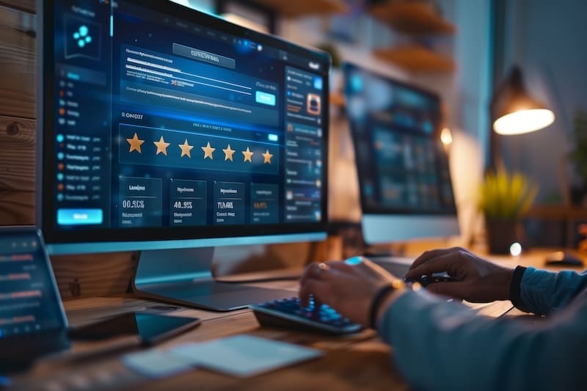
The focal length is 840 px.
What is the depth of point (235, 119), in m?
1.345
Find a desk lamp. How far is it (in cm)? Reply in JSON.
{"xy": [518, 108], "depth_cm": 221.0}
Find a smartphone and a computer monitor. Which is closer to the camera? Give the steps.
Smartphone: at (135, 327), depth ≈ 104.0 cm
Computer monitor: at (398, 158), depth ≈ 199.2 cm
Compare the depths: 104.0 < 199.2
Closer: smartphone
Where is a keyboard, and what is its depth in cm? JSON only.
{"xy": [303, 316], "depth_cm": 106.5}
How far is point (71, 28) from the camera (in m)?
1.121
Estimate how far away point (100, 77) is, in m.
1.152
